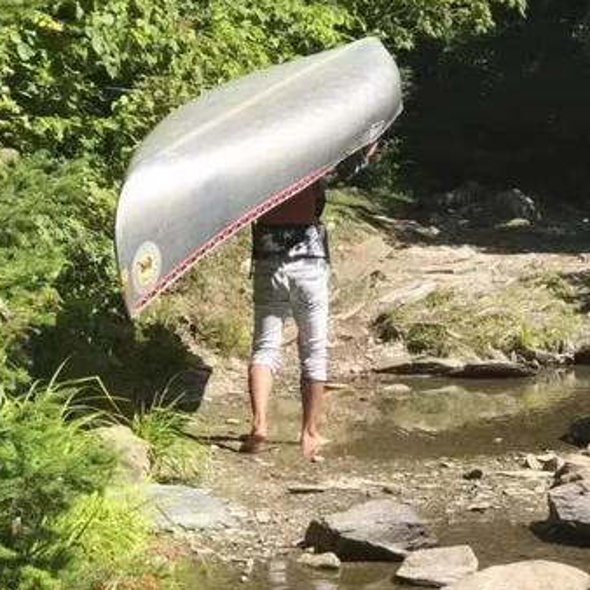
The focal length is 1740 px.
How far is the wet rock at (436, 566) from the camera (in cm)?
676.6
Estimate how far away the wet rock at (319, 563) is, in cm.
694.9
